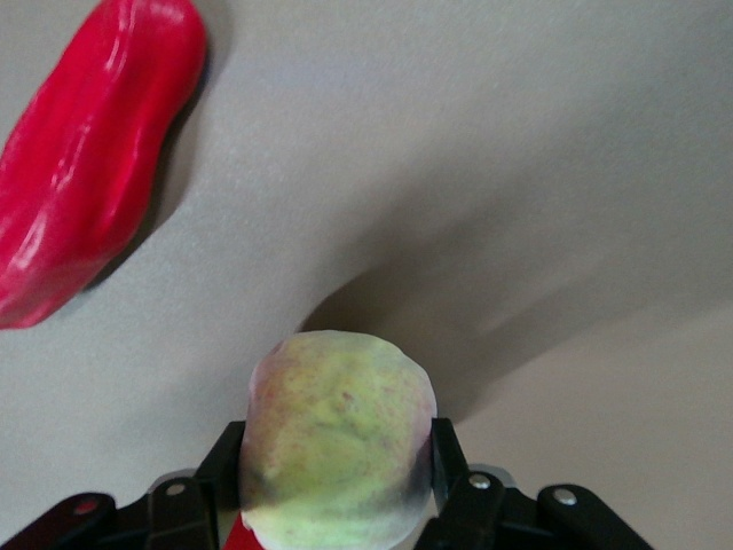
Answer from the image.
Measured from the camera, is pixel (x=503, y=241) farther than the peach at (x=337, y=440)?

Yes.

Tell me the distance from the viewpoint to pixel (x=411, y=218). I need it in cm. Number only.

15.5

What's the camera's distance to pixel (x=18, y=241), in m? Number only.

0.129

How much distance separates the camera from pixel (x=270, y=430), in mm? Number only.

130

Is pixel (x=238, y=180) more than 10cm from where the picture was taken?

Yes.

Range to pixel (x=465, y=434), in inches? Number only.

7.6

